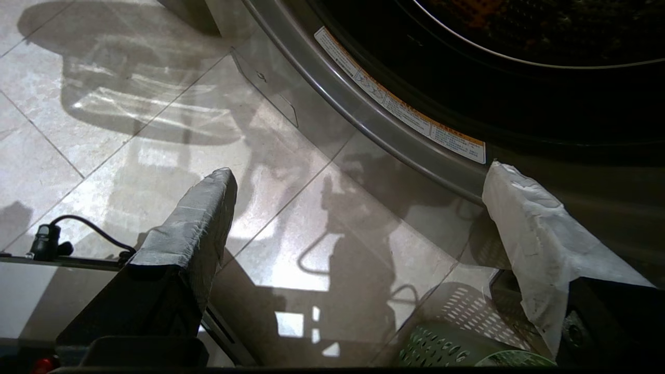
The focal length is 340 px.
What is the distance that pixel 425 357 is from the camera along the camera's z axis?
49.0 centimetres

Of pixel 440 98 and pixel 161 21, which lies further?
pixel 161 21

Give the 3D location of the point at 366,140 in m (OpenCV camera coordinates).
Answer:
(0.042, -0.062, 0.445)

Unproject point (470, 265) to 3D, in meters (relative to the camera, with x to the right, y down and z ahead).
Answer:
(0.276, 0.157, 0.675)

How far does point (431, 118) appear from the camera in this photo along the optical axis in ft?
1.170

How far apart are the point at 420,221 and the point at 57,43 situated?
0.874 metres

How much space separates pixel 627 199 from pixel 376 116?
0.260 metres

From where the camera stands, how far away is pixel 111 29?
2.472 ft

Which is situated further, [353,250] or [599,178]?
[353,250]

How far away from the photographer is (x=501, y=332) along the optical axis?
0.672 meters

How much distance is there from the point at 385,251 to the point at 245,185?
12.74 inches

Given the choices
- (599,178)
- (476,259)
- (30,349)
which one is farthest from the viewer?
(476,259)

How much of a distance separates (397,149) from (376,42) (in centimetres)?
12.8

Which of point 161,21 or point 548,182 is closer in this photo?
point 548,182

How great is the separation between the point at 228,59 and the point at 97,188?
390 millimetres

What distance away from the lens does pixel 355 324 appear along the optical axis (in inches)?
26.39

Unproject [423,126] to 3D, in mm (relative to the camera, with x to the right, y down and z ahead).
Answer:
(105, -72, 395)

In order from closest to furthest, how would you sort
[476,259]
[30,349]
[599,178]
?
1. [599,178]
2. [30,349]
3. [476,259]

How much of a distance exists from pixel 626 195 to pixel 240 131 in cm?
64.8

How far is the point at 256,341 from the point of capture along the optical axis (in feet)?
2.146

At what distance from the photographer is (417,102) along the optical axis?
0.356m

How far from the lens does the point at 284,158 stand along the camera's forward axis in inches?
28.35

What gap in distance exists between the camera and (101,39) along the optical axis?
74.8cm
